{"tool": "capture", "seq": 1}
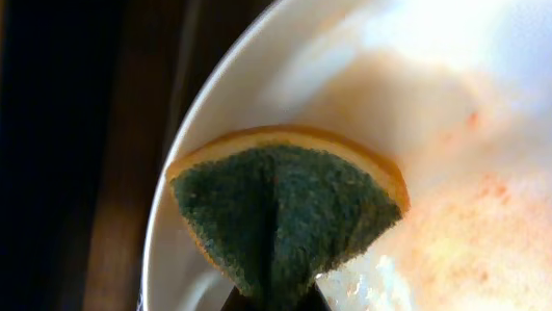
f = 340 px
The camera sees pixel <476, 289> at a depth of 9.2 cm.
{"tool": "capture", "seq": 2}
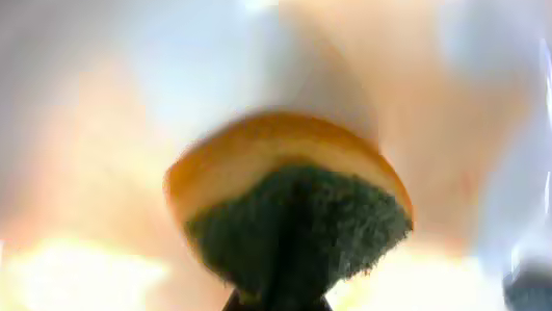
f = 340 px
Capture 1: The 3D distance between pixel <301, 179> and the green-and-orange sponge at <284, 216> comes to 1.0 cm.
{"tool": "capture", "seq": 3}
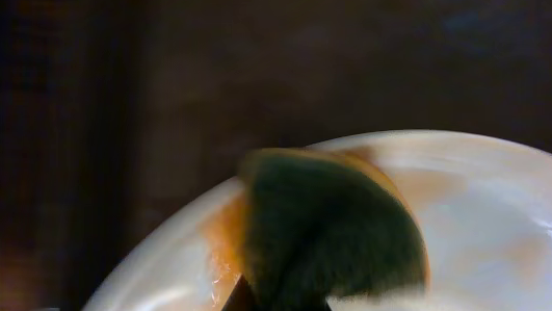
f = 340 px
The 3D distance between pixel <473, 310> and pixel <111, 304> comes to 10.8 cm.
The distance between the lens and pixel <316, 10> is 9.6 cm.
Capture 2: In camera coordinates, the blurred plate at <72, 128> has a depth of 7.1 cm.
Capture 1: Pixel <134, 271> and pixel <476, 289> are 10.1 cm apart.
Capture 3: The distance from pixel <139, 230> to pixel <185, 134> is 3.1 cm.
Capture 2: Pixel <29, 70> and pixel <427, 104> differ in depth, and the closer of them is pixel <29, 70>.
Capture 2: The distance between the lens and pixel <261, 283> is 7.6 cm.
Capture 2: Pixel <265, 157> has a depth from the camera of 8.4 cm.
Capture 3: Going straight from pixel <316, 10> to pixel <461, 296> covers 9.6 cm.
